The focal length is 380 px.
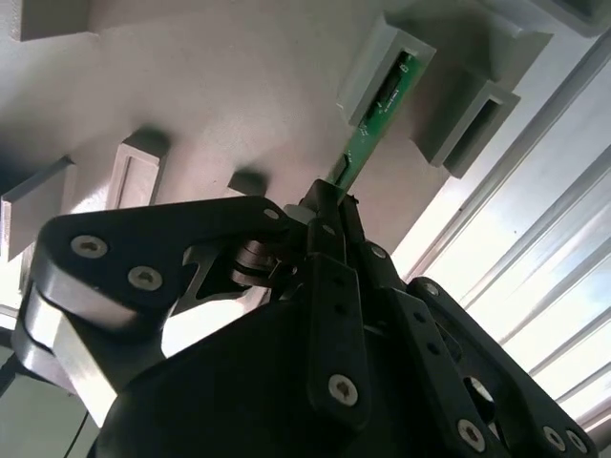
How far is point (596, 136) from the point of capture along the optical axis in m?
0.169

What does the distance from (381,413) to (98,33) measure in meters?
0.163

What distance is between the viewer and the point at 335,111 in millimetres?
160

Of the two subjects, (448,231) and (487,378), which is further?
(448,231)

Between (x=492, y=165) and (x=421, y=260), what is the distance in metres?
0.061

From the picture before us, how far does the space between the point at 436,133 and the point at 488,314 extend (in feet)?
0.441

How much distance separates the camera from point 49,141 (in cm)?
16.9

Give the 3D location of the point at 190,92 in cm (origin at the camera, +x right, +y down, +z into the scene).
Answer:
(-4.7, -5.6, 15.7)

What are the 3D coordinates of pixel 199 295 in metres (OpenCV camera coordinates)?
(-0.029, 0.019, 0.104)

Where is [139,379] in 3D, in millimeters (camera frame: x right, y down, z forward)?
(-26, 25, 60)

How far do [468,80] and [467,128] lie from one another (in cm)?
1.8

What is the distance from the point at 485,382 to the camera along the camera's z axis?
9.9cm

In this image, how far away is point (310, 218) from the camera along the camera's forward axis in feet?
0.432

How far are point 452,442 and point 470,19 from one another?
143 millimetres

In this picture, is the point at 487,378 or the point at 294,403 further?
the point at 487,378

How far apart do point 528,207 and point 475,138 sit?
2.86 inches

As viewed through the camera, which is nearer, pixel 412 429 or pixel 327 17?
pixel 412 429

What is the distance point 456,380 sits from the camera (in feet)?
0.260

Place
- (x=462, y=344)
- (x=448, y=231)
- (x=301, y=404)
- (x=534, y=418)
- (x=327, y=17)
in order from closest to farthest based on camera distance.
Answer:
(x=301, y=404) → (x=534, y=418) → (x=462, y=344) → (x=327, y=17) → (x=448, y=231)

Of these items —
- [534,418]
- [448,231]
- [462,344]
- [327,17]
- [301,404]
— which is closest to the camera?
[301,404]

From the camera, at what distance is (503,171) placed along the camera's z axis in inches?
7.07

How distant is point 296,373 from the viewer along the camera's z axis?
7.0cm

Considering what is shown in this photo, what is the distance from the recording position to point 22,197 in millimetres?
148
